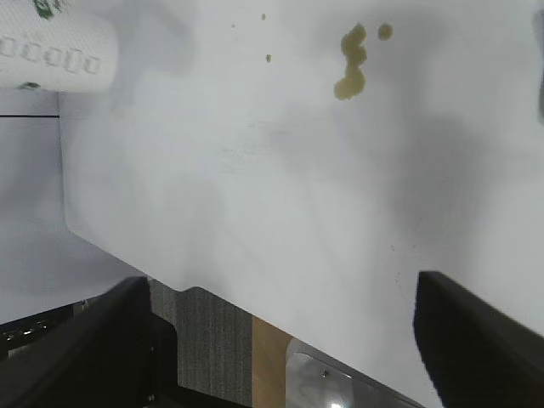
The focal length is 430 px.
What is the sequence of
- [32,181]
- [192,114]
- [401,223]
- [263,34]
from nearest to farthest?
[401,223], [263,34], [192,114], [32,181]

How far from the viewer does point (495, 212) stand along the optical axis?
30.7cm

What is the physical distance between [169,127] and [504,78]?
402 mm

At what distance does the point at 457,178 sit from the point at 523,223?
0.171 ft

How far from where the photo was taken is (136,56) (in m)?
0.597

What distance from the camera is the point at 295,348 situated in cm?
55.3

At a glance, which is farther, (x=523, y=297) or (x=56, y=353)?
(x=523, y=297)

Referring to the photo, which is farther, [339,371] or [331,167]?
[339,371]

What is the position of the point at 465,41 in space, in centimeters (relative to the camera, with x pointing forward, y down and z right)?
(30.6, -10.7, 13.3)

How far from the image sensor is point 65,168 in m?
0.816

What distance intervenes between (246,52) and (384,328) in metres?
0.304

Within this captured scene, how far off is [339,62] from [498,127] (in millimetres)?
143

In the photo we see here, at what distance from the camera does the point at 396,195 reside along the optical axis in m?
0.356

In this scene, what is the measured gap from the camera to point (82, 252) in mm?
913

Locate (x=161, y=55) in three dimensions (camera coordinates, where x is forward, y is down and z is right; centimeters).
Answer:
(55.6, -17.8, -14.7)

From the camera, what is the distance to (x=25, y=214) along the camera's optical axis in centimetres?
82.6

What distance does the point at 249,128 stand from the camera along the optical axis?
1.524 feet

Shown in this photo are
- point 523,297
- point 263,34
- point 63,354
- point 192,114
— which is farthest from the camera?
point 192,114

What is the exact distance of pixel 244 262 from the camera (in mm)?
500

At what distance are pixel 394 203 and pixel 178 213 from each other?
32.0 centimetres

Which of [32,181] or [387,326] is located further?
[32,181]

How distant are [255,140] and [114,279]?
2.155 feet

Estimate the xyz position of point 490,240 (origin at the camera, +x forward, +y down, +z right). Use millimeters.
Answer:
(311, 34, 153)
